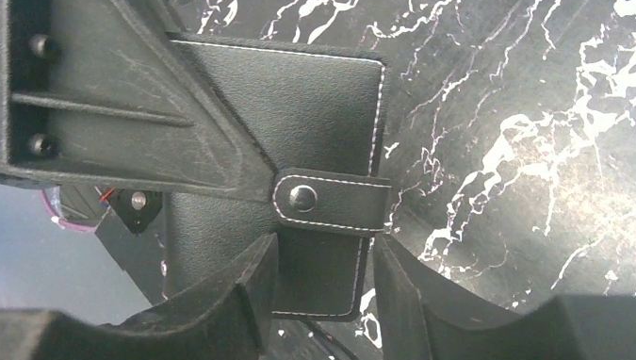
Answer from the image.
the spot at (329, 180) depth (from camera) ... 143 millimeters
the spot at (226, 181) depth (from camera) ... 140 millimeters
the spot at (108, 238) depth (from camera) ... 472 millimeters
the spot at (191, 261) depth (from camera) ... 155 millimeters
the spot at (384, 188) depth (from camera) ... 145 millimeters
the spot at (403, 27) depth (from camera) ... 348 millimeters
